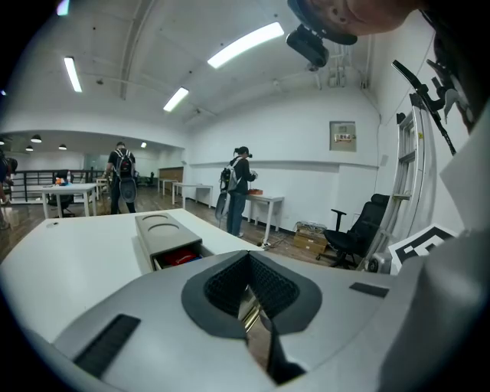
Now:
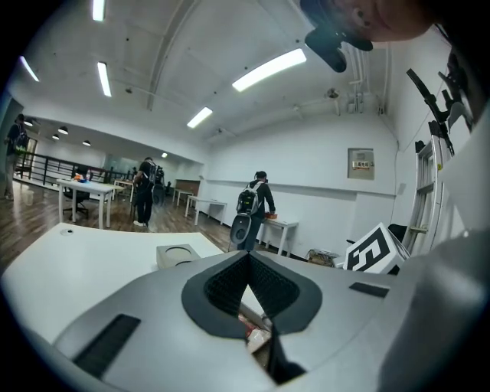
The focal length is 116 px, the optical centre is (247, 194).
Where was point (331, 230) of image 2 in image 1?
[316, 201]
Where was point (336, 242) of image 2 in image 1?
[322, 213]
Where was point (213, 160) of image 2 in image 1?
[195, 143]
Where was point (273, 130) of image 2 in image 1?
[254, 106]
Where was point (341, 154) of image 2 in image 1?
[322, 127]
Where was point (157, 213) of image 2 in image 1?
[143, 205]
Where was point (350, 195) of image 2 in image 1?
[333, 167]
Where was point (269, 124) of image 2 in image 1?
[249, 101]
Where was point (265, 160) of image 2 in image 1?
[247, 137]
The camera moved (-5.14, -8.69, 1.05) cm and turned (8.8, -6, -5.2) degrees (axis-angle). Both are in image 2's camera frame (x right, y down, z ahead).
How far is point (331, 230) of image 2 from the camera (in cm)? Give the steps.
Match in image 1: (316, 201)
Lens distortion: too large to triangulate
Depth: about 169.7 cm
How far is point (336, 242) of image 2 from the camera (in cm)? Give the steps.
Match in image 1: (322, 213)
Lens distortion: too large to triangulate
Depth: about 160.2 cm
